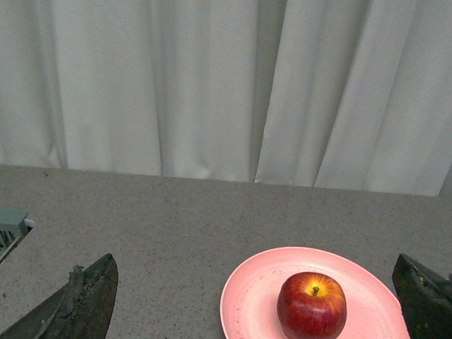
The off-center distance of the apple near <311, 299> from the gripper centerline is 8.7 centimetres right.
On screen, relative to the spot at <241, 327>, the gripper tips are higher.
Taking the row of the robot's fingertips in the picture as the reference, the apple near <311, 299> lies below it.
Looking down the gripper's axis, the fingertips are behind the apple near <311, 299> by 17.8 centimetres.
